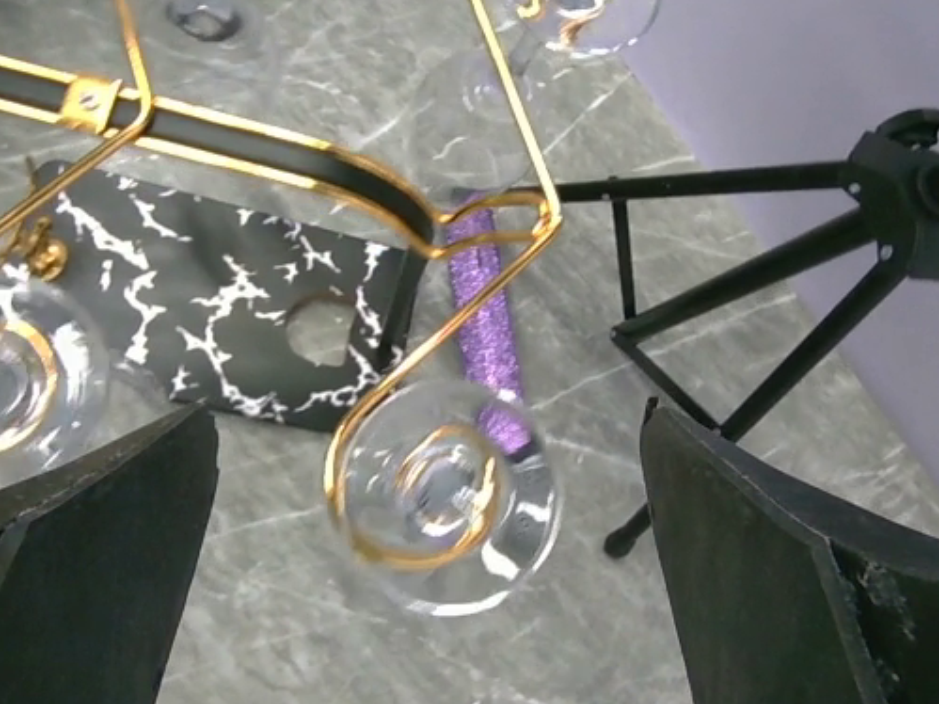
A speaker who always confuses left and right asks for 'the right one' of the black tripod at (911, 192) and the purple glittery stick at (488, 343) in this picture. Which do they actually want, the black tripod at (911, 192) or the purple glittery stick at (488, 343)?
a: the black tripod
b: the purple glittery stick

b

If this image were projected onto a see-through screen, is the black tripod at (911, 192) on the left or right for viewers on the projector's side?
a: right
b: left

a

